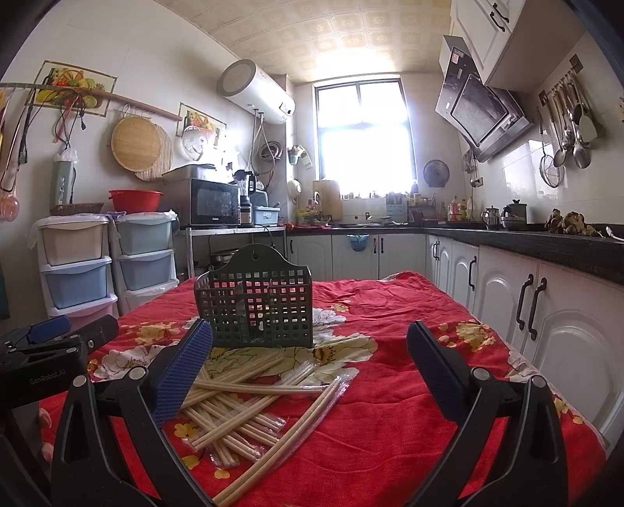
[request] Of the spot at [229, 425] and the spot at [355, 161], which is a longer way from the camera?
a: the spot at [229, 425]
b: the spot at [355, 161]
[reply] b
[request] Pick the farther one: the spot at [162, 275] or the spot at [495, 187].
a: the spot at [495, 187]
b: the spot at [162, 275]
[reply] a
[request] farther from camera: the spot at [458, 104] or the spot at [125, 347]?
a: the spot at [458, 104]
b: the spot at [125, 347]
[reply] a
